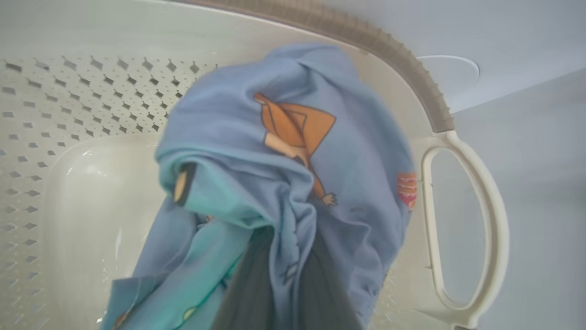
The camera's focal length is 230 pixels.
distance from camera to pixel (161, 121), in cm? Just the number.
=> 17.2
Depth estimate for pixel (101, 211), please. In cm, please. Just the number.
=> 18.1
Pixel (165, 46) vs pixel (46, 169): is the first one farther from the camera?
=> no
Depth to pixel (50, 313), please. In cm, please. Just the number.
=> 15.7
